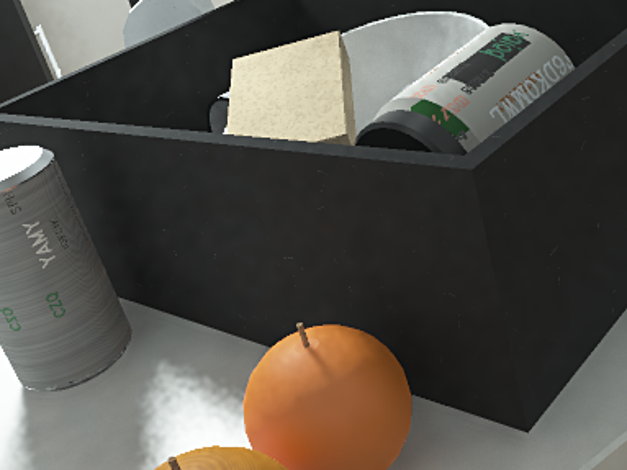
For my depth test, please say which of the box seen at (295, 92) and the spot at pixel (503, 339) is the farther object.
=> box seen at (295, 92)
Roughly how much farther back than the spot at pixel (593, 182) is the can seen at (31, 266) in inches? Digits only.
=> 3.5
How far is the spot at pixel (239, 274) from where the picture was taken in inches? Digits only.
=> 17.1
